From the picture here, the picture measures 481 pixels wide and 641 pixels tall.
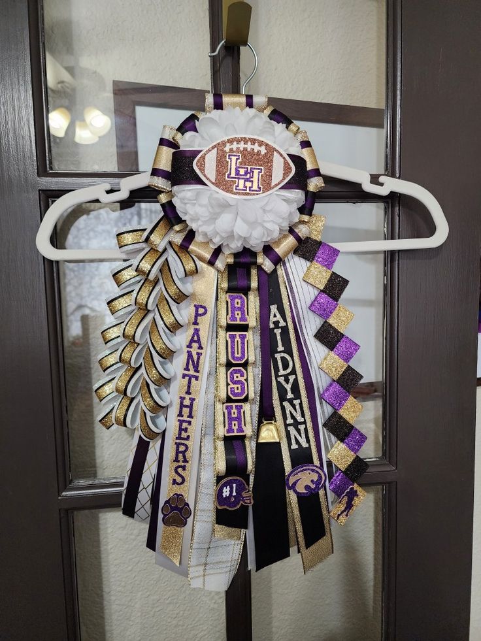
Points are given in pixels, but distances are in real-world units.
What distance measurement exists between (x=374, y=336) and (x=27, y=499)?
1.88ft

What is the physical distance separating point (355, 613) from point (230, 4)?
3.11 ft

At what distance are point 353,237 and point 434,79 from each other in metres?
0.26

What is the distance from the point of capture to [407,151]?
1.93 ft

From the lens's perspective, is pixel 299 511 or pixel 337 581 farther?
pixel 337 581

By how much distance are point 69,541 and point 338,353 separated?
472mm

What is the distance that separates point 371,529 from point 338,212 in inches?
21.0

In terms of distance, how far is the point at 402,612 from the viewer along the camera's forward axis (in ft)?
2.15

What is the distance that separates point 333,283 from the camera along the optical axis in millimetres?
488

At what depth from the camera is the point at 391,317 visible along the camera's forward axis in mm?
622

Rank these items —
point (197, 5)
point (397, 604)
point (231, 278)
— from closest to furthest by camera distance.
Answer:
point (231, 278)
point (197, 5)
point (397, 604)

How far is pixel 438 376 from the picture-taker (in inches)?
24.9

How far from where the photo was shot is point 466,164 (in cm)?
60

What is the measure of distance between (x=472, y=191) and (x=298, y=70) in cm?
32

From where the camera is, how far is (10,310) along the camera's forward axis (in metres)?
0.54

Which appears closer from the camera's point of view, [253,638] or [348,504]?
[348,504]

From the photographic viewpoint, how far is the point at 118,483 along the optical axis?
0.59 m

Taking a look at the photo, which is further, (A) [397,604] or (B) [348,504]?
(A) [397,604]

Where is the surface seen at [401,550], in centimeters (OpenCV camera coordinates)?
(27, 38, 65)

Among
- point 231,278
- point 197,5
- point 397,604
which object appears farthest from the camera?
point 397,604

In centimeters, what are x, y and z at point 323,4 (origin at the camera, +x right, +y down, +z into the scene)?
(13, -48, 59)

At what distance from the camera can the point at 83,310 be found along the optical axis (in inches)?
22.8

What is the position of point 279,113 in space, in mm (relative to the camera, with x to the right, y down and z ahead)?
(46, -244, 465)
